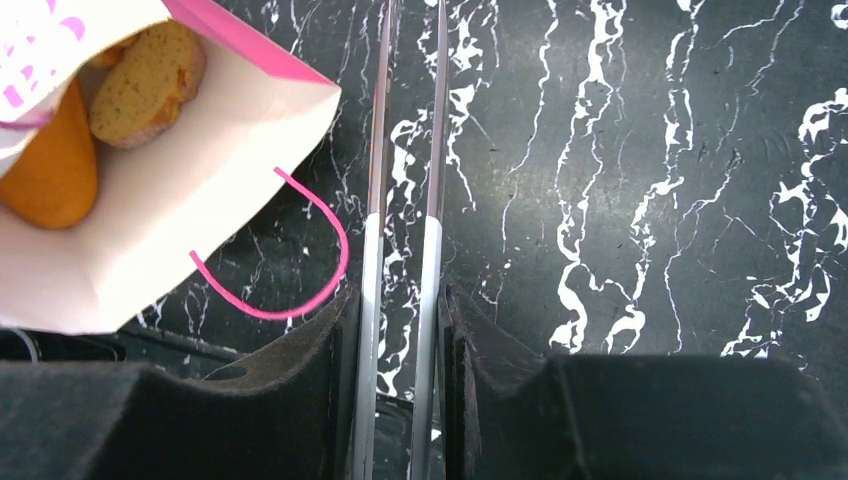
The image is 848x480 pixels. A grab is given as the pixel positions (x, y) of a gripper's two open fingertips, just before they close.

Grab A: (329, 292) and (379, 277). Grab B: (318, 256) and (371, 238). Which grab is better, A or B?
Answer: B

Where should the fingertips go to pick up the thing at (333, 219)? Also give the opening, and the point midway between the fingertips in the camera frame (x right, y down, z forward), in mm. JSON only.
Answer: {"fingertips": [[320, 242], [363, 224]], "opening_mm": 39, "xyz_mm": [-66, -9, 347]}

